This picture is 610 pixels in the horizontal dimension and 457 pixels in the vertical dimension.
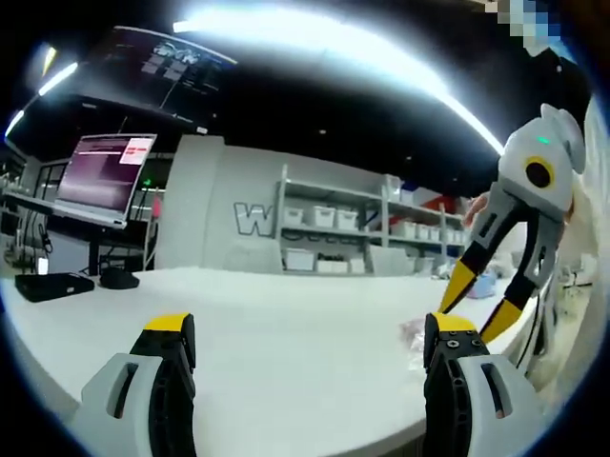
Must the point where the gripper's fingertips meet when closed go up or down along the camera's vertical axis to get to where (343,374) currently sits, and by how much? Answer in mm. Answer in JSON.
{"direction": "down", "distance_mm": 75}

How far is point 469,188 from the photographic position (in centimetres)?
405.6

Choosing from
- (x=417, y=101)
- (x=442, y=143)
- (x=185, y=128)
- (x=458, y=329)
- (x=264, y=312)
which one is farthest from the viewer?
(x=442, y=143)

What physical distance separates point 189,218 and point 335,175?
2598mm

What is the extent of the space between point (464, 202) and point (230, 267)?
5.689m

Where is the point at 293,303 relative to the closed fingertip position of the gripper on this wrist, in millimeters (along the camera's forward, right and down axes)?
(317, -34, 120)

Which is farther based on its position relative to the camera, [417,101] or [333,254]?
[333,254]

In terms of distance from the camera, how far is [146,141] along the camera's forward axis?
37.0 centimetres

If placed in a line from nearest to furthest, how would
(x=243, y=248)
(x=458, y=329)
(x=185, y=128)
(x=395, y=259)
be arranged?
(x=458, y=329) → (x=185, y=128) → (x=243, y=248) → (x=395, y=259)

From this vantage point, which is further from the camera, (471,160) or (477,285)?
(471,160)

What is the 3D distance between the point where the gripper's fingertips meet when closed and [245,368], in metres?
0.087

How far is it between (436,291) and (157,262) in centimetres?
299.4

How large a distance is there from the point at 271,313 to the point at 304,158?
11.312ft

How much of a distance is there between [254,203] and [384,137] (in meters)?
2.431

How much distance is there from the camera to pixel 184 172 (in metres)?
2.506

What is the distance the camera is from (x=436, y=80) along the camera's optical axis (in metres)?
1.511

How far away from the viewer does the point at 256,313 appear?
1.058 feet

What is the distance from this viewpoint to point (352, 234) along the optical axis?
2644mm

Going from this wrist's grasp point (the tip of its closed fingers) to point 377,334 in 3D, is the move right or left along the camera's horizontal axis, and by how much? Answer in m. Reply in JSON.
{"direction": "right", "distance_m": 0.098}

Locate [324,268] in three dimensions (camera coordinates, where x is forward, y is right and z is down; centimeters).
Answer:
(282.2, 22.3, 56.9)

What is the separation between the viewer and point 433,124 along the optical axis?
2.475 m

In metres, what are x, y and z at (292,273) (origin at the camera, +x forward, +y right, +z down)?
(2.422, -0.204, 0.548)

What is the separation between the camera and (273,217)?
10.099 ft

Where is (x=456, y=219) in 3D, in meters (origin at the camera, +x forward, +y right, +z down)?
(3.544, 3.205, -0.204)

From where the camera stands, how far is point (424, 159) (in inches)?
133.55

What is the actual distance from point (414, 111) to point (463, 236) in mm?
2846

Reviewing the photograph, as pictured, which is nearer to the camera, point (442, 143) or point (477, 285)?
point (477, 285)
